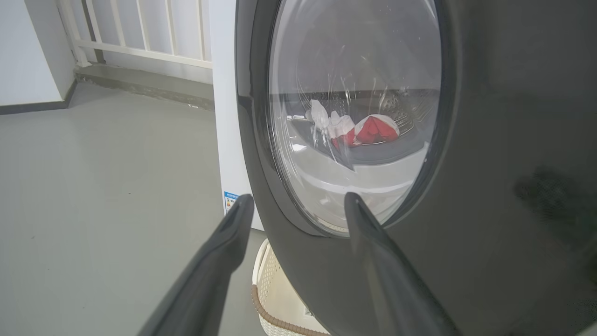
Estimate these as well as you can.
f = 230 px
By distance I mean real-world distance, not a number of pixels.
* **range the spot at pixel (156, 69) to the spot at pixel (124, 133):** 413 millimetres
* **the spot at pixel (218, 93) camera distance:** 452 millimetres
* **front-most of the spot at pixel (199, 85), the spot at pixel (93, 137):** the spot at pixel (93, 137)
* **the spot at pixel (156, 69) distance from lens:** 1221 millimetres
* **the spot at pixel (116, 52) depth (from camera):** 1169 millimetres
* **the spot at pixel (124, 133) depth (from camera):** 1045 millimetres
